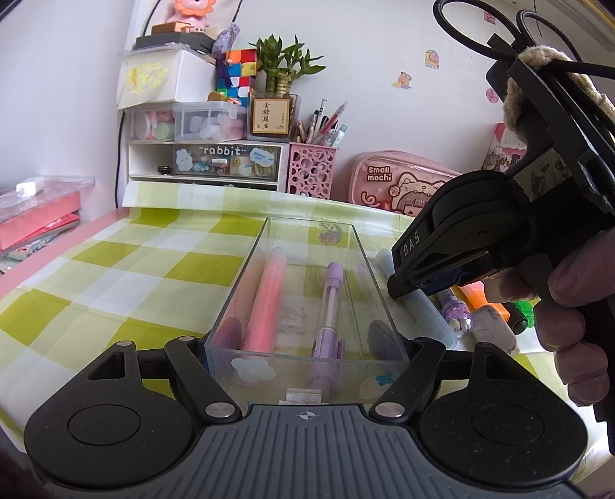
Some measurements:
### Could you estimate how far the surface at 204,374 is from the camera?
74 millimeters

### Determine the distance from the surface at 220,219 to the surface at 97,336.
228 millimeters

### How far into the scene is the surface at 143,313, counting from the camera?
163 millimeters

